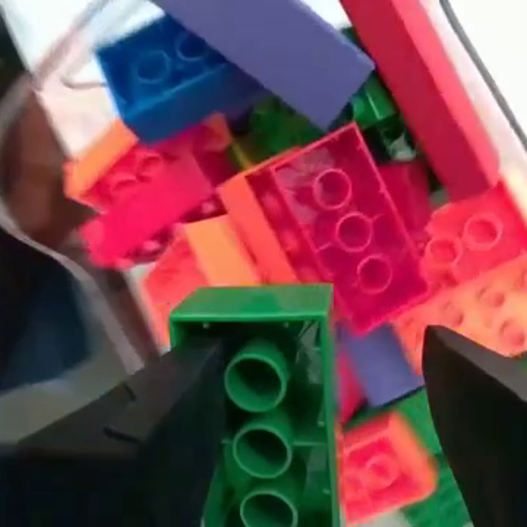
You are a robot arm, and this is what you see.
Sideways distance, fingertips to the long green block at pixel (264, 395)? Left by 1.5 cm
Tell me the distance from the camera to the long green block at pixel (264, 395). 9.7 cm
